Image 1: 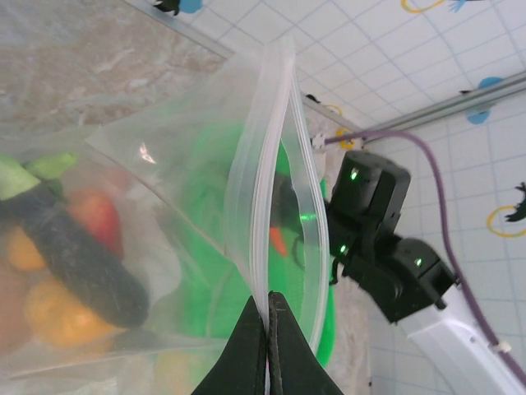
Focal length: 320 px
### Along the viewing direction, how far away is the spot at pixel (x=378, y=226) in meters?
0.326 m

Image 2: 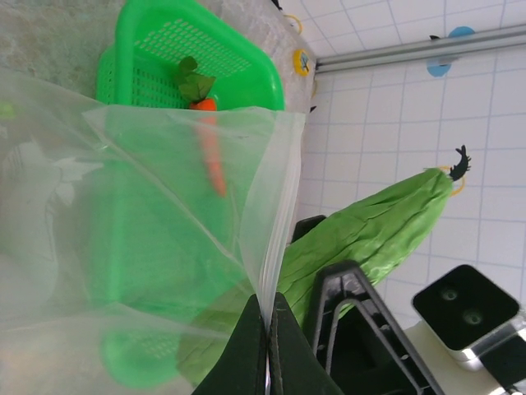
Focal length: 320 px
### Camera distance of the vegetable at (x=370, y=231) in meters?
0.126 m

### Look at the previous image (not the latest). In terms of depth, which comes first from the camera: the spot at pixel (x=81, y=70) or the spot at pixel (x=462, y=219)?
the spot at pixel (x=81, y=70)

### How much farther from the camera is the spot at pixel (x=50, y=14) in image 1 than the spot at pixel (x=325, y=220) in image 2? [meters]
0.280 m

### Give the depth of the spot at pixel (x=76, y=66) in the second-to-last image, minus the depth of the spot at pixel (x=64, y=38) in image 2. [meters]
0.124 m

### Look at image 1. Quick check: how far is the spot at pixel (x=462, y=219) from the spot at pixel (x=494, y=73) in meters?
0.322 m

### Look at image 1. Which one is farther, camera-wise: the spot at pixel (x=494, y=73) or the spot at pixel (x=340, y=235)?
the spot at pixel (x=494, y=73)

